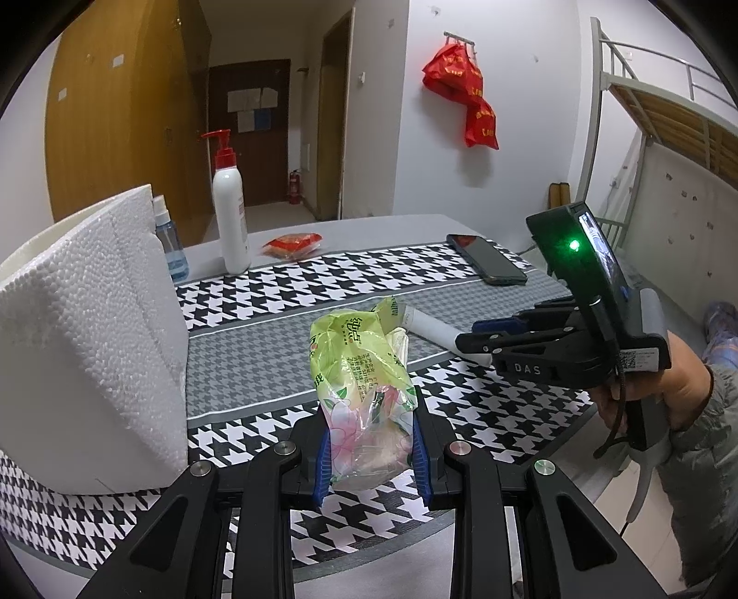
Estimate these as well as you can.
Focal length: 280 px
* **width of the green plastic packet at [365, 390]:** 3.6 cm
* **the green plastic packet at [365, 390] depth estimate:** 10.1 cm
